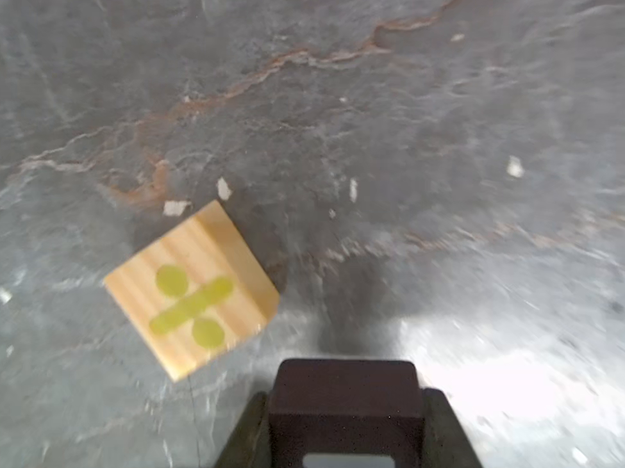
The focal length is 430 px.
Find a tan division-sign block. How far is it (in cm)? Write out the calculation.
Position in the image: (193, 289)
Endpoints: (139, 333), (253, 254)
Apparent size = √((253 − 139)² + (333 − 254)²) = 139 px
True size ≈ 3.3 cm
Depth = focal length × true size / apparent size = 430 × 3.3 / 139 = 10.2 cm
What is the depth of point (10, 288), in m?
0.123
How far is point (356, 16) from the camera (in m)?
0.100
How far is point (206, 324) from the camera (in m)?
0.103
